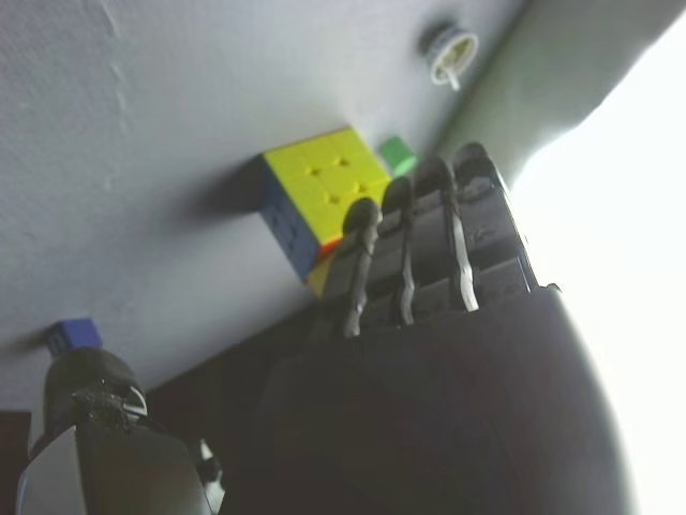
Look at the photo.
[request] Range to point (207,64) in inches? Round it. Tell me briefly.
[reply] 8 inches.
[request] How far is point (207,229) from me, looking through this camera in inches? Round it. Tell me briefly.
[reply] Point (207,229) sits about 13 inches away.
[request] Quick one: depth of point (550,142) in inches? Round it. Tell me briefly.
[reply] Close to 15 inches.
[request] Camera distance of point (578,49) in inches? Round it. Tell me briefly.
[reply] I'd say 12 inches.
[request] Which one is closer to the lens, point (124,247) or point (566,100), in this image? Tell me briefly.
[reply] Point (124,247) is the nearer one.
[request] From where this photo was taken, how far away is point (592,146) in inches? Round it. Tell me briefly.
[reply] Depth: 14 inches.
